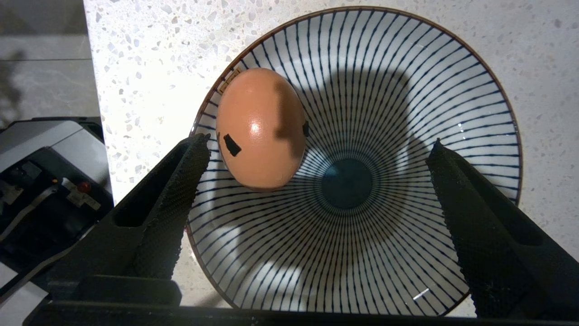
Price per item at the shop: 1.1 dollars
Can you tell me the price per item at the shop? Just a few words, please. 1.1 dollars
Please determine how far apart the blue-striped ceramic dish located at x=407, y=90 and the smooth egg located at x=260, y=128 are. 0.086 m
Tell me the width of the smooth egg located at x=260, y=128 in the real world. 0.040 m
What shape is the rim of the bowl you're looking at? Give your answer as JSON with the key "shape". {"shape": "round"}
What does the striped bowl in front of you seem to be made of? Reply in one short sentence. It seems to be made of glazed ceramic.
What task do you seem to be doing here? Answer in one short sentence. I seem to be picking up an egg from a bowl or placing it in one.
